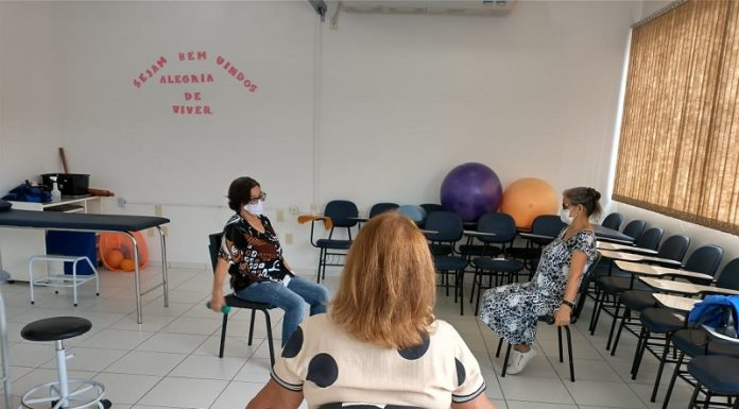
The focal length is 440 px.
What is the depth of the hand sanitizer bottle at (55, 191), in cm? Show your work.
Endpoints: (55, 176), (56, 202)
Real span ≈ 28.1 cm
Apparent span = √((56 - 55)² + (202 - 176)²) = 26 px
Depth = focal length × real span / apparent span = 440 × 28.1 / 26 = 475.5 cm
